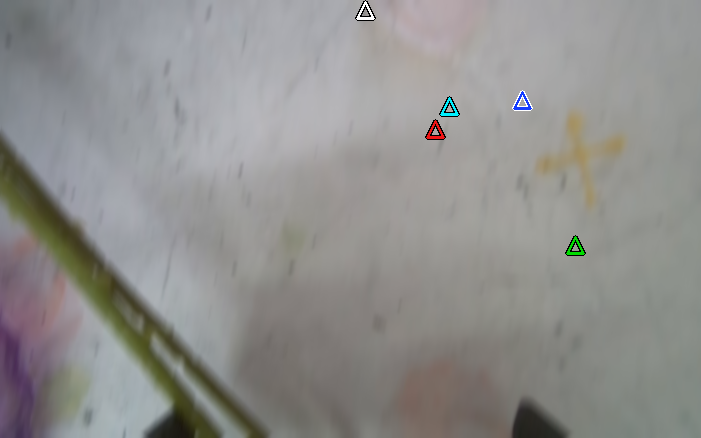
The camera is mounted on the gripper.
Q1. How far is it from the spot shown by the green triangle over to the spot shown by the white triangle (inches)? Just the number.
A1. 4.0

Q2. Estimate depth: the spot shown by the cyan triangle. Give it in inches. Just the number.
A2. 4.4

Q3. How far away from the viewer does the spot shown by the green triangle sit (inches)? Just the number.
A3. 4.1

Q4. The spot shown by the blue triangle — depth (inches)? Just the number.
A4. 4.3

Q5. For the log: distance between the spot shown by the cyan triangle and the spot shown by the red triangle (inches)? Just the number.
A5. 0.3

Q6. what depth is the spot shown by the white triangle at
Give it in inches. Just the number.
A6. 4.5

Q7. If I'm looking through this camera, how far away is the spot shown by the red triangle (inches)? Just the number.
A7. 4.4

